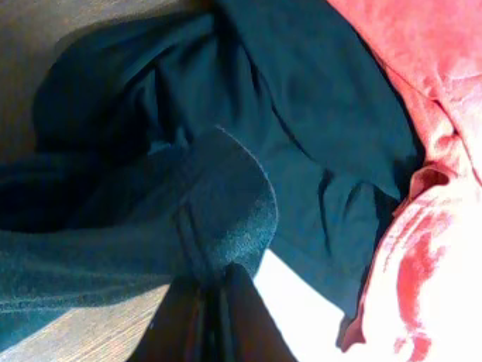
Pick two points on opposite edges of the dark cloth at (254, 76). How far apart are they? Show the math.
Actual span: about 22.1 cm
Edge pixels: (149, 20), (419, 164)
Span in pixels = sqrt((419 - 149)^2 + (164 - 20)^2) = 306 px
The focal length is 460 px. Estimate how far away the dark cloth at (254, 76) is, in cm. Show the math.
Depth = focal length * actual span / span in pixels = 460 * 22.1 / 306 = 33.2 cm
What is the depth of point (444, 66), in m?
0.327
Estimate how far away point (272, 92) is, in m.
0.318
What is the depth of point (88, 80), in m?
0.293
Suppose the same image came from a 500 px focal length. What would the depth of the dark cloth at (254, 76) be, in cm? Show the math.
Depth = focal length * actual span / span in pixels = 500 * 22.1 / 306 = 36.1 cm
